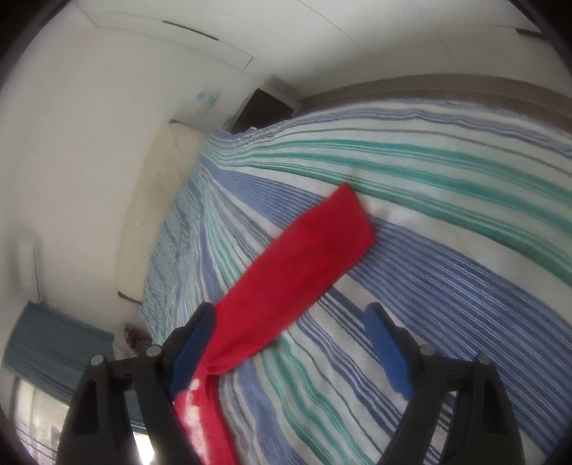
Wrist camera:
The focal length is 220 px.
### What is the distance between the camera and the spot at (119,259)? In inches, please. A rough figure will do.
That's 61 inches.

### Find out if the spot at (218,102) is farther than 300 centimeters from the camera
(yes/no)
No.

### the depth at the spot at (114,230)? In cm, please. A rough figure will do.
About 148 centimeters.

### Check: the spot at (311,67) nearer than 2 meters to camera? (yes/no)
Yes.

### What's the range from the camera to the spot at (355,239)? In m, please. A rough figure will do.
I'd say 0.15 meters.

